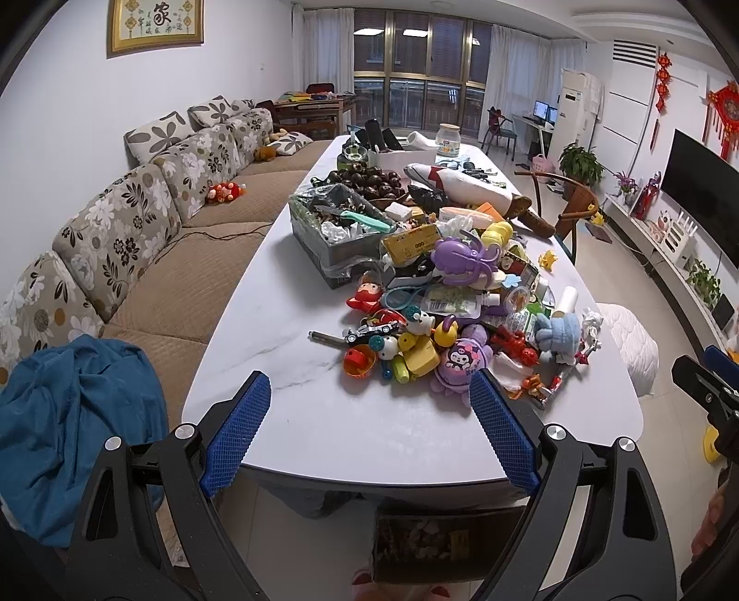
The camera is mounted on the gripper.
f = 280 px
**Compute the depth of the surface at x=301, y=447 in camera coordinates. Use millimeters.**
319

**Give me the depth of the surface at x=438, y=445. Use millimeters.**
324

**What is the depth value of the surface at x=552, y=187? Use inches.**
120.6

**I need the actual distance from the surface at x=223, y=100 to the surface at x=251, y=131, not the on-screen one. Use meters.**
0.404

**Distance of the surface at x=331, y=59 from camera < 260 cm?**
nope

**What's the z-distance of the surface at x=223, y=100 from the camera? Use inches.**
67.2

